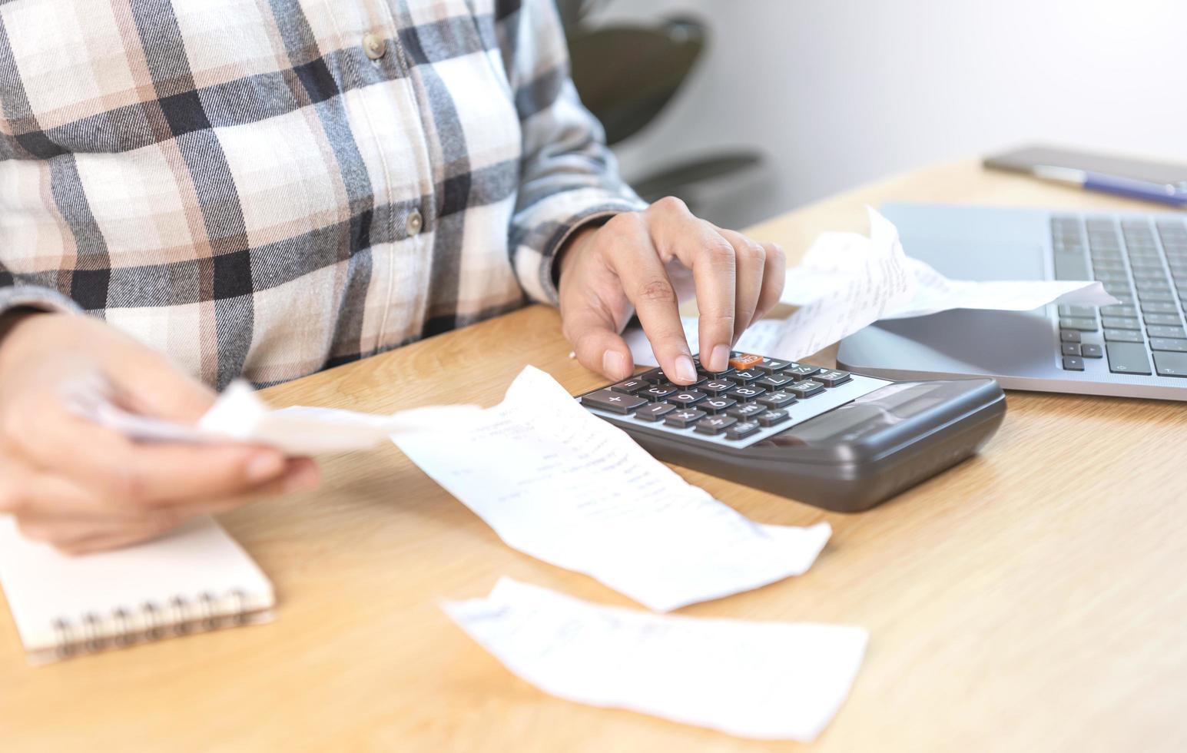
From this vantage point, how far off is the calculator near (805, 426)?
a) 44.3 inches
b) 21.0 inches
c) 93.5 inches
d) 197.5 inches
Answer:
b
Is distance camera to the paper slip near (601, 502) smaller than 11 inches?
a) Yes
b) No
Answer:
b
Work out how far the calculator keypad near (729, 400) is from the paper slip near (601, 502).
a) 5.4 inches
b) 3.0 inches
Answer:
b
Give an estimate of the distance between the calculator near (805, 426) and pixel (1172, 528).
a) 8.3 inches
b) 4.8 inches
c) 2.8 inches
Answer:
b
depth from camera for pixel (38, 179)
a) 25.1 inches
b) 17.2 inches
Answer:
a
